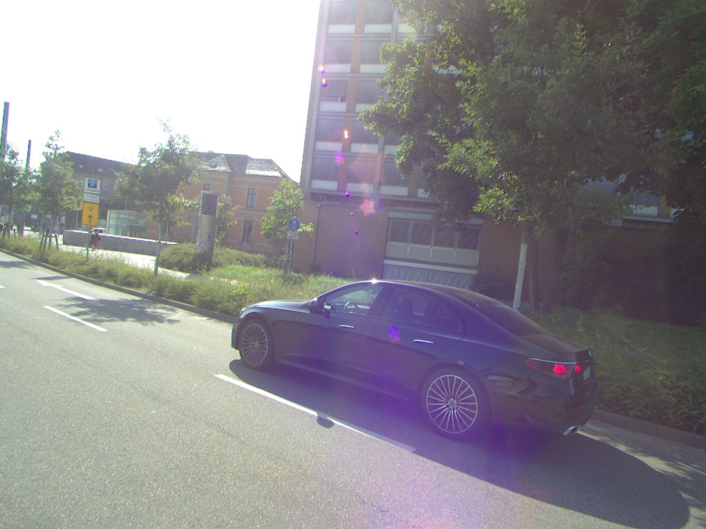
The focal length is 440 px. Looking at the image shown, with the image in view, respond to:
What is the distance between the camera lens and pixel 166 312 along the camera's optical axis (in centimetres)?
1061

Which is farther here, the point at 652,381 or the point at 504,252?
the point at 504,252

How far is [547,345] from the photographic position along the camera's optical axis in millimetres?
3927

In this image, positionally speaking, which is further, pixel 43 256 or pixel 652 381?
pixel 43 256

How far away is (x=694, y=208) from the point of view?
9731 millimetres

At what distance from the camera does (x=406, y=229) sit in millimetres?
27496

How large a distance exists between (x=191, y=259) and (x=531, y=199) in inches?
773

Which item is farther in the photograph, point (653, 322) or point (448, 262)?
point (448, 262)

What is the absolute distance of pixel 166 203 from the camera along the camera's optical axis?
13.9 m

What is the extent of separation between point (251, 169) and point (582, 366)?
5832 centimetres

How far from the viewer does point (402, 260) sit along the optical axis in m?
27.5

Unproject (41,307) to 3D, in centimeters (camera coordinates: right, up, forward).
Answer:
(-632, -85, 898)

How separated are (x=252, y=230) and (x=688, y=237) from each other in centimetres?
5060

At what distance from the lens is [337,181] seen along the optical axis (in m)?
41.7

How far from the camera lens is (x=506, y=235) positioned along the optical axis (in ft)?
83.1

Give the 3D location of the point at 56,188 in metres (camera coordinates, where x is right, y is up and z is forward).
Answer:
(-14.50, 3.57, 21.81)

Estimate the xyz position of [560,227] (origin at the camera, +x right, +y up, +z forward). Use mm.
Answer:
(2981, 510, 6185)

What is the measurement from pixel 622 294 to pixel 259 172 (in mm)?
46401

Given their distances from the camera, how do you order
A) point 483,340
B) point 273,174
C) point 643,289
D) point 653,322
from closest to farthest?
point 483,340 < point 653,322 < point 643,289 < point 273,174

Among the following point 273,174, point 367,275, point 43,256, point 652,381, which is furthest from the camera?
point 273,174

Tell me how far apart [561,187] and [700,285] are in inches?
740

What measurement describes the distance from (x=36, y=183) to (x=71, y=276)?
8.43 metres

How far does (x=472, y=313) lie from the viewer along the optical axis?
4.48 metres
